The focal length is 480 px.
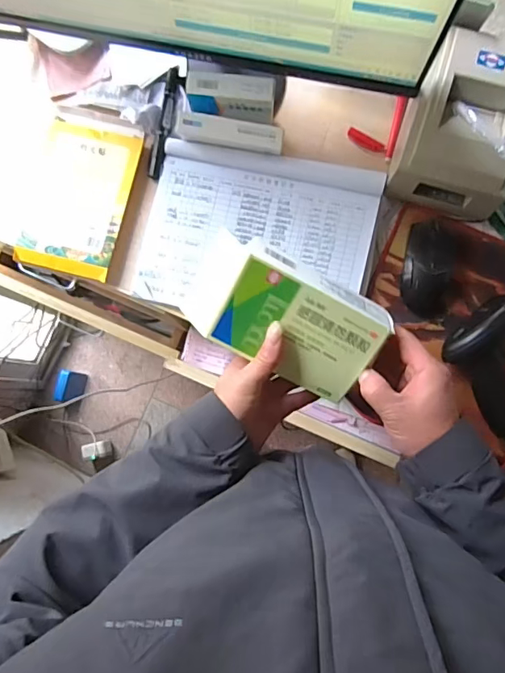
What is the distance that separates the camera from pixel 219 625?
0.23 meters

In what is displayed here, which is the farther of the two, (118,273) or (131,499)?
(118,273)

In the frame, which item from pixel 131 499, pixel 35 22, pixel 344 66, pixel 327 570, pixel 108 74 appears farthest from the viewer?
pixel 108 74

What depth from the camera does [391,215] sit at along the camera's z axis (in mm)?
638

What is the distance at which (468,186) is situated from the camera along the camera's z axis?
21.85 inches

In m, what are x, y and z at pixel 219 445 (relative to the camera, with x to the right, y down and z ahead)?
(-0.029, 0.093, 0.415)

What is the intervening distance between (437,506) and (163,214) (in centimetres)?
46.6

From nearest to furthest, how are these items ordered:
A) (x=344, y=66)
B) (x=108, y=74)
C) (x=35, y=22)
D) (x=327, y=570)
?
1. (x=327, y=570)
2. (x=344, y=66)
3. (x=35, y=22)
4. (x=108, y=74)

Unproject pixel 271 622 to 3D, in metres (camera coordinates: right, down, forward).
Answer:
(0.009, 0.134, 0.228)

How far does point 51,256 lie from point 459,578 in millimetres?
567

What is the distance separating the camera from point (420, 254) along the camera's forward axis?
588mm

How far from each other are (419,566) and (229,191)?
0.49 meters

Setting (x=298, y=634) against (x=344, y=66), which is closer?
(x=298, y=634)

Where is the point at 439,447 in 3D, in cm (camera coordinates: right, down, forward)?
(15.6, 9.3, 40.5)

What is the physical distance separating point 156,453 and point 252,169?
39.2 centimetres

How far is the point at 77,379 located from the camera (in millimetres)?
1398

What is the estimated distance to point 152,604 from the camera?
23.5cm

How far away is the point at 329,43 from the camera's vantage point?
0.51 meters

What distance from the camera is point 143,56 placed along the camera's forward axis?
653mm

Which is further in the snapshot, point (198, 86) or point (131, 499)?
point (198, 86)

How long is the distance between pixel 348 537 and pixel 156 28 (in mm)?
556

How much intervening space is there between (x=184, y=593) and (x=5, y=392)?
111.5 cm

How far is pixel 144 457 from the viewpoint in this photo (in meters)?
0.41
